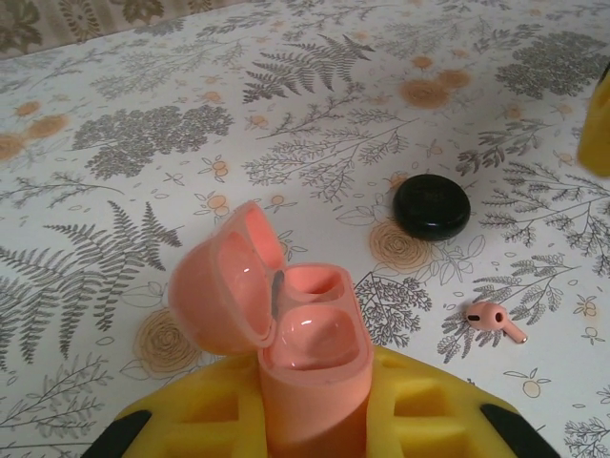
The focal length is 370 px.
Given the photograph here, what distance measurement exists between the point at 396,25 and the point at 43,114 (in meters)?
0.374

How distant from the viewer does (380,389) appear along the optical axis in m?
0.068

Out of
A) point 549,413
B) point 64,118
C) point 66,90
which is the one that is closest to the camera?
point 549,413

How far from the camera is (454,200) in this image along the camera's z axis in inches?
9.23

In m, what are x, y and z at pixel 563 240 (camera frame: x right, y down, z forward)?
(0.166, 0.007, 0.238)

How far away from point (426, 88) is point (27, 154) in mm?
348

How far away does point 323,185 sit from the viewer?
0.271 metres

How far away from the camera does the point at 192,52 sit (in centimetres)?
39.1

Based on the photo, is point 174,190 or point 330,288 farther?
point 174,190

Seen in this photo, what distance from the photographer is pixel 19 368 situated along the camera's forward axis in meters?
0.194

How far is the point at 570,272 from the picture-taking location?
0.224 m

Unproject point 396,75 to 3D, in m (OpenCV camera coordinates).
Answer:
(0.085, -0.148, 0.357)

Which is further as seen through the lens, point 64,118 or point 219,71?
point 219,71

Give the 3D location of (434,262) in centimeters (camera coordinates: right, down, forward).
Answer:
(7.8, 2.1, 23.0)

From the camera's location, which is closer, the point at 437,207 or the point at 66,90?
the point at 437,207

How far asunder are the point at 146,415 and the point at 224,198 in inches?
8.30

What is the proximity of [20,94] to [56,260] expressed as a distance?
0.217 m

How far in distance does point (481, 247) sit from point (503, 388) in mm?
86

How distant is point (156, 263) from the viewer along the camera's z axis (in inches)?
9.14

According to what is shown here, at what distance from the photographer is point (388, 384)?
69 mm

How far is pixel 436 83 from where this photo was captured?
35.0cm

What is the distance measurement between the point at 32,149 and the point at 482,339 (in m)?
0.357

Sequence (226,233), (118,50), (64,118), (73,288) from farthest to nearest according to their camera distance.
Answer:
(118,50) > (64,118) > (73,288) > (226,233)
